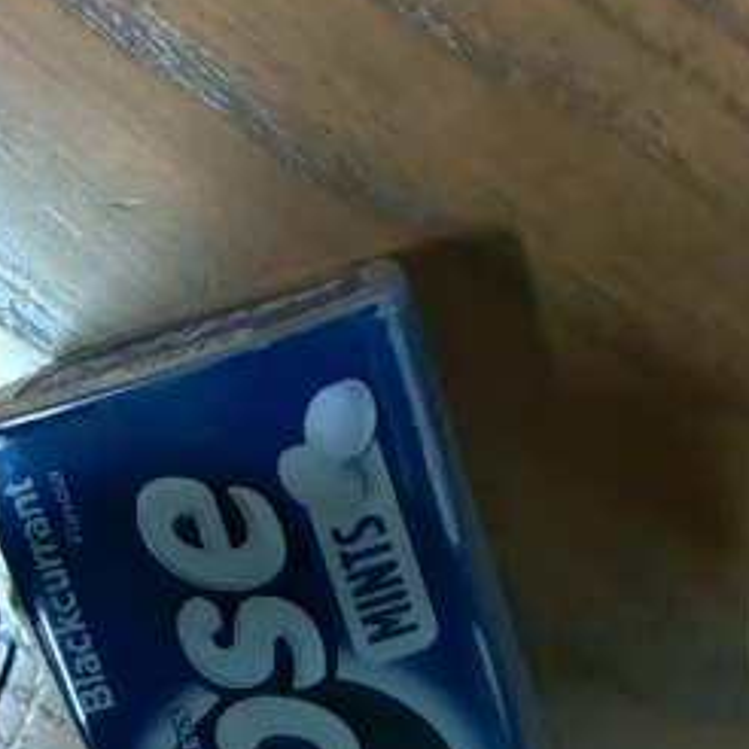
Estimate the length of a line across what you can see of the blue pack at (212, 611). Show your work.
Actual size ≈ 3.7 cm
Edge pixels: (54, 659), (476, 532)
Size in pixels = √((476 - 54)² + (659 - 532)²) = 441 px
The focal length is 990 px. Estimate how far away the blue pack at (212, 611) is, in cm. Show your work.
Distance from the camera = focal length · actual size / size in pixels = 990 · 3.7 / 441 = 8.3 cm
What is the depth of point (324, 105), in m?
0.10
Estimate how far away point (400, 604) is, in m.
0.08
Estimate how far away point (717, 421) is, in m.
0.10
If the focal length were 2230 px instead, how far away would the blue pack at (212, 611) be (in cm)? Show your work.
Distance from the camera = focal length · actual size / size in pixels = 2230 · 3.7 / 441 = 18.7 cm
